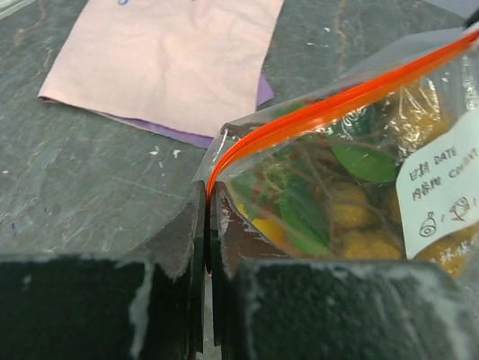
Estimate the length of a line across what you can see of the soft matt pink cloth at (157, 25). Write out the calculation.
Actual size ≈ 26.2 cm
Opposite edges: (86, 4), (263, 57)
Size in pixels = √((263 − 86)² + (57 − 4)²) = 185 px
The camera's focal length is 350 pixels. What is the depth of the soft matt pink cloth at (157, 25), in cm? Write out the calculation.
Depth = focal length × actual size / size in pixels = 350 × 26.2 / 185 = 49.6 cm
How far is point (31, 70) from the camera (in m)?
0.453
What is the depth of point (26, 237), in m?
0.334
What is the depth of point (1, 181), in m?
0.364
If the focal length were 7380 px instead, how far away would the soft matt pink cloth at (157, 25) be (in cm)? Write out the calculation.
Depth = focal length × actual size / size in pixels = 7380 × 26.2 / 185 = 1045.2 cm
